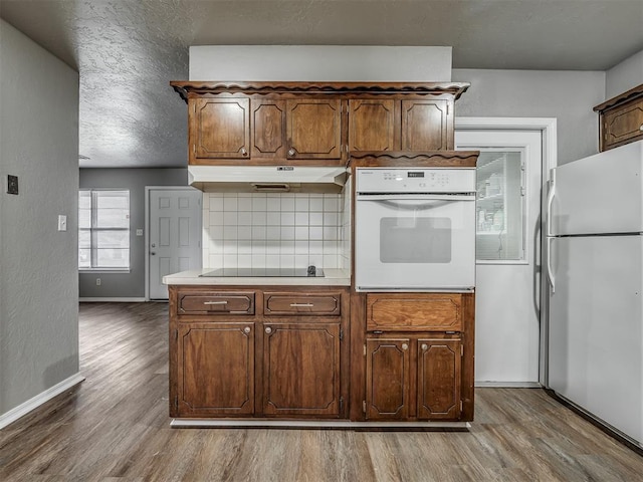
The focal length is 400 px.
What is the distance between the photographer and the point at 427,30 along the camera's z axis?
101 inches

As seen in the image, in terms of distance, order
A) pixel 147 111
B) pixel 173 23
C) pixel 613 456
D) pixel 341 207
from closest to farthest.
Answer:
pixel 613 456
pixel 173 23
pixel 341 207
pixel 147 111

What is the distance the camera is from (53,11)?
2.36 m

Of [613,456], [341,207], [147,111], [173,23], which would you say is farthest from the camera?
[147,111]

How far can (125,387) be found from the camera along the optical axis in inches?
118

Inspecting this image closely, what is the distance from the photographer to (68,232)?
309 cm

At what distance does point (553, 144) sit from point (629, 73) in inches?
26.5

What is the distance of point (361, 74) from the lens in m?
2.82

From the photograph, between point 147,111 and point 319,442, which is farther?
point 147,111

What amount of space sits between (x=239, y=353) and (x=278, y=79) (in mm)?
1863

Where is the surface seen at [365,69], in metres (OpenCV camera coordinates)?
(0.31, -1.21, 2.82)

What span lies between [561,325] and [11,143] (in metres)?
3.81

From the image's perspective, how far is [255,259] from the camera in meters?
3.04

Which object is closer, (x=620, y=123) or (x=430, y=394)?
(x=430, y=394)

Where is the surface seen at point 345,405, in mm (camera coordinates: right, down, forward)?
(137, 953, 2322)

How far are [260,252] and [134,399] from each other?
4.38ft

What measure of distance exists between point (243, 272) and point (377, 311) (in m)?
0.96

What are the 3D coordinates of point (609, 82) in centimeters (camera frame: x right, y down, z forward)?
(221, -122, 308)

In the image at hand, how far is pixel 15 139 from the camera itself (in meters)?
2.56

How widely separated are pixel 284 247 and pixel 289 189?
0.46m

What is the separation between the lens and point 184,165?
22.4ft

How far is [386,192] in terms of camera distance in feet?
7.52

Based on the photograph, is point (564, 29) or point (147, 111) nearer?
point (564, 29)
